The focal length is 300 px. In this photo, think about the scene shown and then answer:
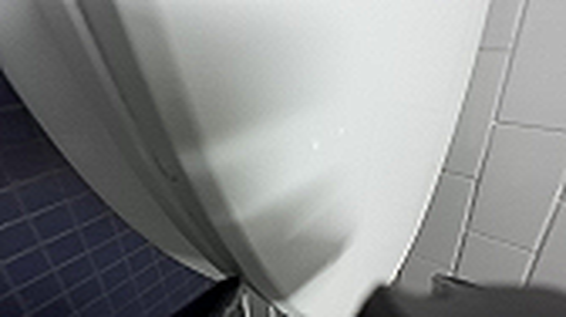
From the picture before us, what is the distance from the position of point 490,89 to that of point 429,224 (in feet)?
0.69

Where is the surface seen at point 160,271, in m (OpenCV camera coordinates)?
(-0.258, 0.228, 0.655)

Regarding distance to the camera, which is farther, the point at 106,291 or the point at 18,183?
the point at 106,291

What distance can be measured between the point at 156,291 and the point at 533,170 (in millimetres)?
698

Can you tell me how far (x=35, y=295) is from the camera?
1.569ft

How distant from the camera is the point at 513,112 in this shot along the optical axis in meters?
0.34

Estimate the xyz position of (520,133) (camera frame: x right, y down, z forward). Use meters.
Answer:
(0.279, -0.039, 0.347)

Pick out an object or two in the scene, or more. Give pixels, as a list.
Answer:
- smooth white lid (338, 126)

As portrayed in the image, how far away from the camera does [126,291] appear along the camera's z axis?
60.1cm

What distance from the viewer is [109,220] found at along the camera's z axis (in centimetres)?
54.3

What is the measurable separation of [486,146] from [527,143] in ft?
0.13

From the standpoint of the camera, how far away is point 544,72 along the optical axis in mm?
318

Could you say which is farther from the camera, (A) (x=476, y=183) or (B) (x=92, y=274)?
(B) (x=92, y=274)

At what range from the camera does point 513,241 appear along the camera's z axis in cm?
39.1

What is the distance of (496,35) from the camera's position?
1.089 ft

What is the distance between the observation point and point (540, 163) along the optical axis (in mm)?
345

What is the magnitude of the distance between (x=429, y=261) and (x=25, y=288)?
63.4 centimetres

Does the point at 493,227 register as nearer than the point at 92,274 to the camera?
Yes
